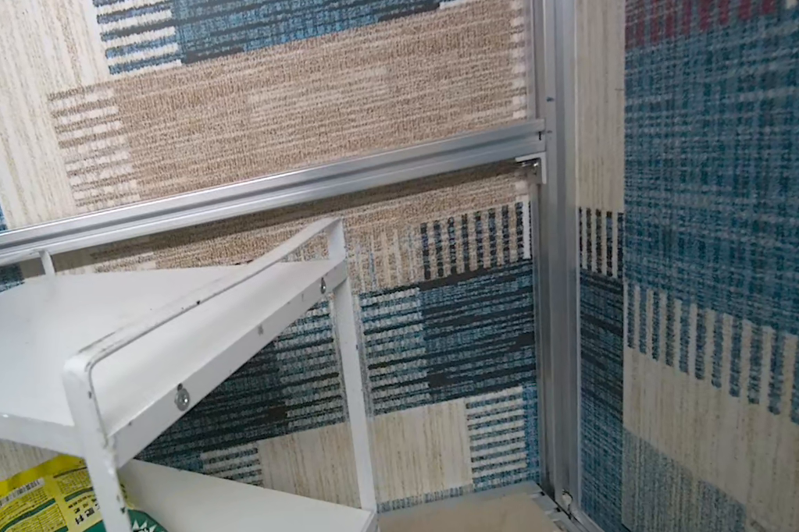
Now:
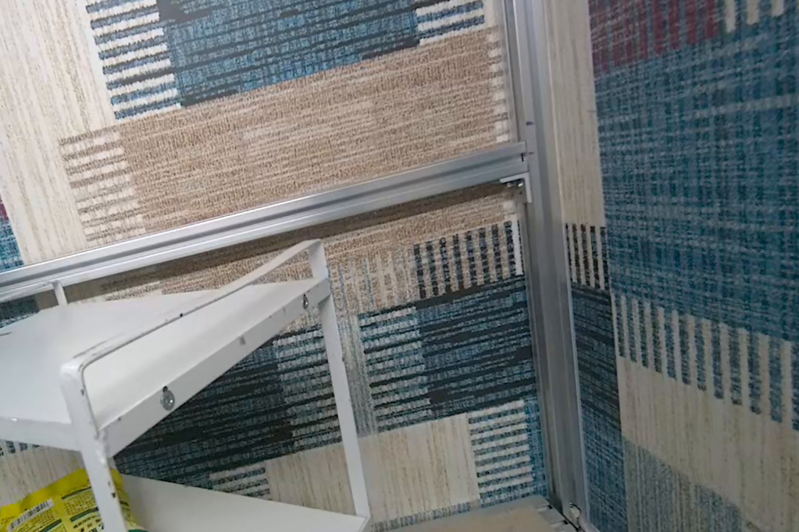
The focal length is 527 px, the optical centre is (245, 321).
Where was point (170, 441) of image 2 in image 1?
hidden
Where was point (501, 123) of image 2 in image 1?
[519, 98]
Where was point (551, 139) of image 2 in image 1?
[571, 117]
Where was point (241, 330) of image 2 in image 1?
[259, 318]
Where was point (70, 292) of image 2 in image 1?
[58, 261]
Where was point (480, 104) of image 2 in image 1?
[499, 77]
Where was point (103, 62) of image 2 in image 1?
[97, 10]
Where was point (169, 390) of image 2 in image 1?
[183, 388]
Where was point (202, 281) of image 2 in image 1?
[198, 253]
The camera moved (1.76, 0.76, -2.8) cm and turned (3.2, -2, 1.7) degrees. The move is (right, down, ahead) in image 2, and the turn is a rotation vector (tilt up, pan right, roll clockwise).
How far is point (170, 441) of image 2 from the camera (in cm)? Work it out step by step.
Same point in image 1: hidden, so can't triangulate
Depth ≈ 69.1 cm
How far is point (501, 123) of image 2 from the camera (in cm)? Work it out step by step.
Same point in image 1: (519, 98)
Lens distortion: small, but non-square pixels can throw off triangulation
Depth ≈ 57.3 cm
